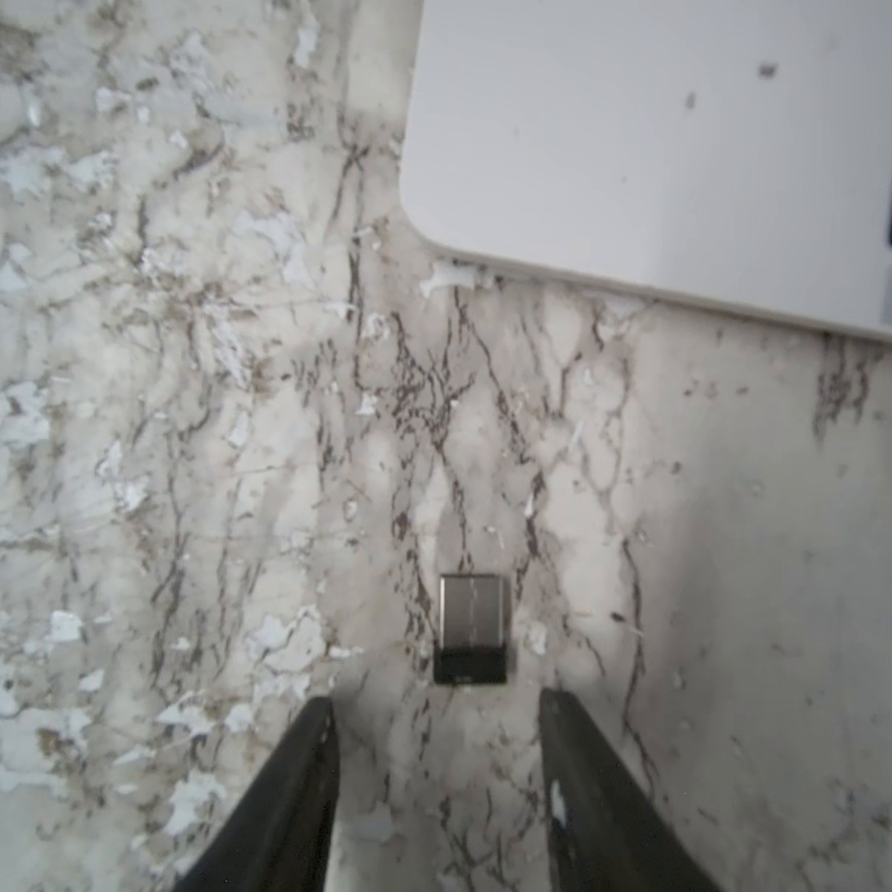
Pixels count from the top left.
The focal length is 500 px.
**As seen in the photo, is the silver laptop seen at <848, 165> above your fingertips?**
Yes.

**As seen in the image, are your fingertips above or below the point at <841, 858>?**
Above.

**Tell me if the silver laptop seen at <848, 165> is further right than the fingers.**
Yes.

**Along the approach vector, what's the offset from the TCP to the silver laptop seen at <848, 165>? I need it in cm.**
Approximately 4.4 cm.

